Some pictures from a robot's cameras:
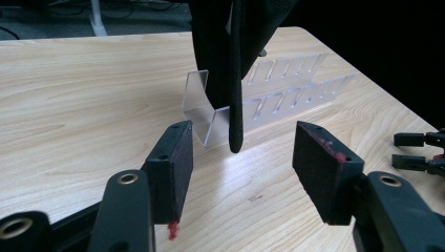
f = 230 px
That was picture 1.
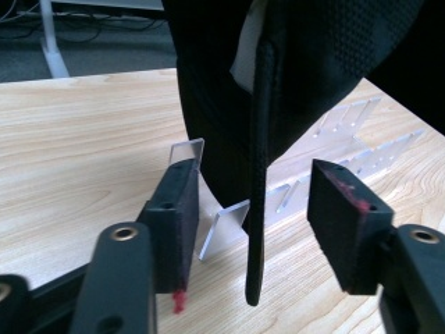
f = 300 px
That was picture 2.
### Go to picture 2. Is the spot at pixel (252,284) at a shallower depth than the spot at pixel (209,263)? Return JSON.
{"answer": true}

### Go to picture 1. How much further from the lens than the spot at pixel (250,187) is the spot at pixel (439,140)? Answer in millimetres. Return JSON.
{"answer_mm": 92}

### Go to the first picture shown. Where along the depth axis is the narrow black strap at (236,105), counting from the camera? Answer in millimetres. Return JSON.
{"answer_mm": 167}

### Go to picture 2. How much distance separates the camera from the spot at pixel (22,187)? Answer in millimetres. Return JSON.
{"answer_mm": 244}

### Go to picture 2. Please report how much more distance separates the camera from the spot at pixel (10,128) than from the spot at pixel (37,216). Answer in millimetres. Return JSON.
{"answer_mm": 50}

